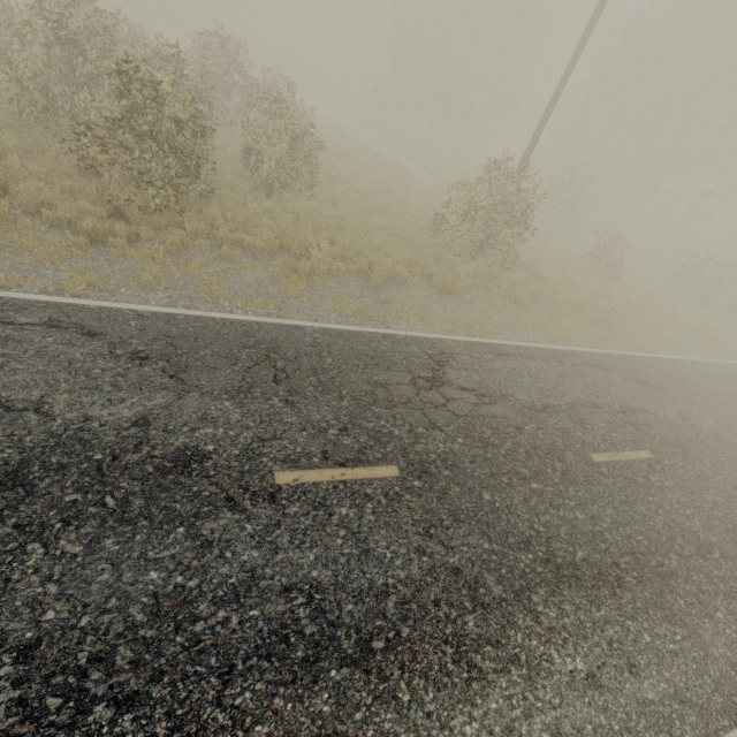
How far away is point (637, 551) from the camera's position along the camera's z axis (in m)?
5.65

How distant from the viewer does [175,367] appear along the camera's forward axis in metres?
5.65

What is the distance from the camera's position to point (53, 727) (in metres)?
2.77

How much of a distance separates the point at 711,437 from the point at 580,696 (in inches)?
313

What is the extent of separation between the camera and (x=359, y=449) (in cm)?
548

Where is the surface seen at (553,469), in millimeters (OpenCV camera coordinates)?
(3213, 1752, 6406)

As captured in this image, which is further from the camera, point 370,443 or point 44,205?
point 44,205

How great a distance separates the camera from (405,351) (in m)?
7.88

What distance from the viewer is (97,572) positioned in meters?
3.50

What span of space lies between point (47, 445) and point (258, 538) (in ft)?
8.68

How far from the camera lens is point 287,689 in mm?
3314

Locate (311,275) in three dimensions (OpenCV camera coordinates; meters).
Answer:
(-1.48, -2.40, 9.55)

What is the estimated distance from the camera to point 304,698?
3305 mm

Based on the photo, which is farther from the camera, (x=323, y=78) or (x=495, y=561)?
(x=323, y=78)

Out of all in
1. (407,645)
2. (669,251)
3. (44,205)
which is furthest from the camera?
(669,251)

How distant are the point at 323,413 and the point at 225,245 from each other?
546 centimetres

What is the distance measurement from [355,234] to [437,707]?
1133 cm

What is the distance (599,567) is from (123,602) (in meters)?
5.87

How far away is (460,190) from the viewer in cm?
1304

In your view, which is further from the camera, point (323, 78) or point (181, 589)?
point (323, 78)

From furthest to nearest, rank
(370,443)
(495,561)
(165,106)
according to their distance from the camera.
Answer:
1. (165,106)
2. (370,443)
3. (495,561)

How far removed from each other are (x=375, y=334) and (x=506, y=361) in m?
3.27
